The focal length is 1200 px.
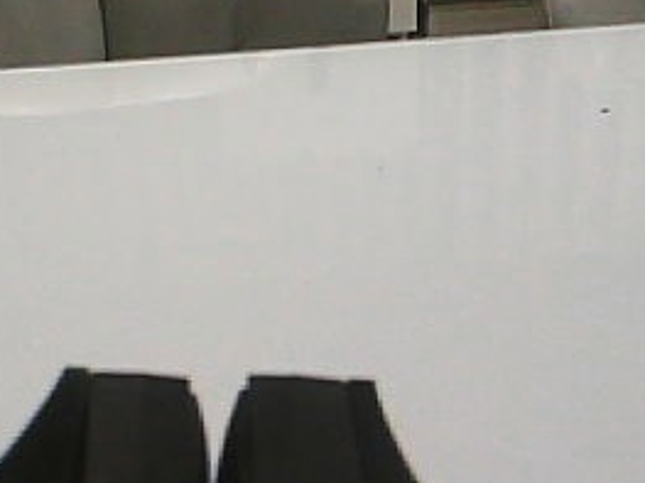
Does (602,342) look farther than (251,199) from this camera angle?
No

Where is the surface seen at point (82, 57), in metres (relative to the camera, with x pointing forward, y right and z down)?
(1.148, -0.233, -0.179)

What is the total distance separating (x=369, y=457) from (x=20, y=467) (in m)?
0.03

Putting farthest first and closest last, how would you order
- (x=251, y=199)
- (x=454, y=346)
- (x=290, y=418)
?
1. (x=251, y=199)
2. (x=454, y=346)
3. (x=290, y=418)

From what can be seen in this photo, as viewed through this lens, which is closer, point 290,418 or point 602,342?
point 290,418

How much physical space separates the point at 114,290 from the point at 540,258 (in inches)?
7.89

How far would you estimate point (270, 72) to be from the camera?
859mm

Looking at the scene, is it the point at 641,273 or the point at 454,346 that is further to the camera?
the point at 641,273

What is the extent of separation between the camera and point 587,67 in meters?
0.85

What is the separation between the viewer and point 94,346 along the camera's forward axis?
0.51 meters

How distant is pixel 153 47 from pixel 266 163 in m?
0.50

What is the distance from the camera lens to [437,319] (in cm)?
52.4

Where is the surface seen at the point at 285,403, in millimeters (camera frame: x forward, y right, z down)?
(108, -3, 14)

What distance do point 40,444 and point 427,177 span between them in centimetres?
57.9

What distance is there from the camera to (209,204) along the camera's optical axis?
645 mm

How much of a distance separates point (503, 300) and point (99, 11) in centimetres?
72.7

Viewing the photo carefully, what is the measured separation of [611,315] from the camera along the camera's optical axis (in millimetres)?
526

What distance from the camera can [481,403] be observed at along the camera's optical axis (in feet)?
1.52

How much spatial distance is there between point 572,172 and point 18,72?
16.77 inches

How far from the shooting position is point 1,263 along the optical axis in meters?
0.58

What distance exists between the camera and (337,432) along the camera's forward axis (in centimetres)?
10.4

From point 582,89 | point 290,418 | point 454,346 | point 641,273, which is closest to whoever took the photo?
point 290,418

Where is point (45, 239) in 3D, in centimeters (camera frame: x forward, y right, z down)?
(60.7, -14.2, -0.1)
